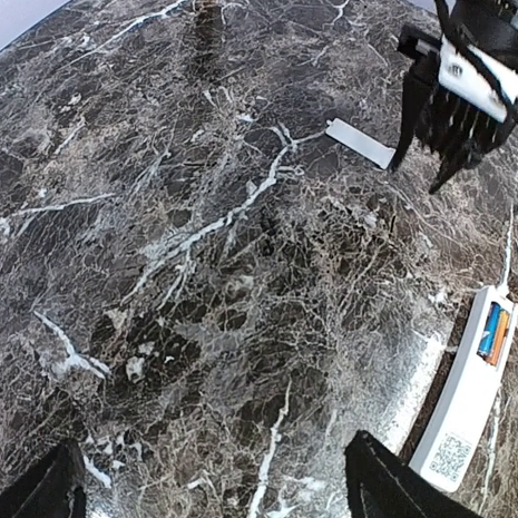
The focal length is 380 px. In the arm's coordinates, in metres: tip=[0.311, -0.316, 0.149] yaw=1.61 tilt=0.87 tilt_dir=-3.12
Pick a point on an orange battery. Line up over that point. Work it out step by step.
Orange battery: at (502, 325)
Going straight down, the gripper lands at: (213, 441)
Error right in the image ≈ 0.212 m
Error up in the image ≈ 0.054 m
Image right, in the arm's axes = (cos(yaw), sin(yaw)) = (cos(1.61), sin(1.61)) = (-0.039, 0.999)
Image up, in the arm's axes = (-sin(yaw), cos(yaw)) = (-0.999, -0.039)
Move = error right * image right + error up * image up = 0.212 * (-0.039, 0.999) + 0.054 * (-0.999, -0.039) = (-0.062, 0.210) m
Goal = tip + move = (0.311, -0.316) + (-0.062, 0.210) = (0.249, -0.106) m
Length of the move = sqrt((-0.062)^2 + 0.210^2) = 0.219 m
Already lined up (within 0.02 m)? 0.219 >= 0.02, so no
